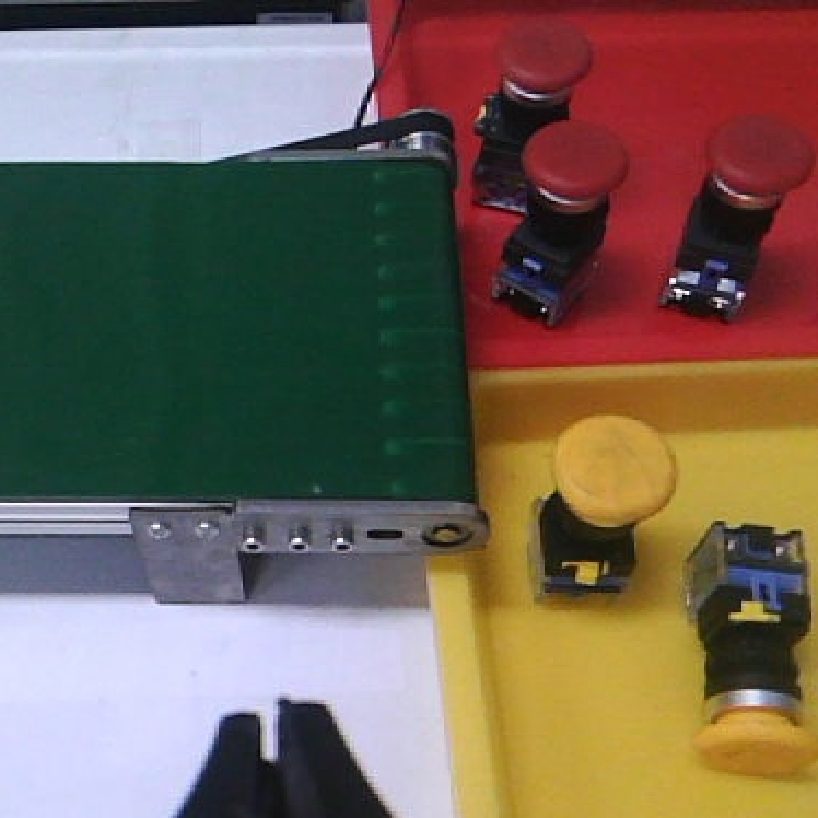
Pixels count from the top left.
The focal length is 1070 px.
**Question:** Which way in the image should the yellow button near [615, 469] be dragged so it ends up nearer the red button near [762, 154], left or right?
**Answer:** right

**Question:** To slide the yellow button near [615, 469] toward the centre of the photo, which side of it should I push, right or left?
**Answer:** right

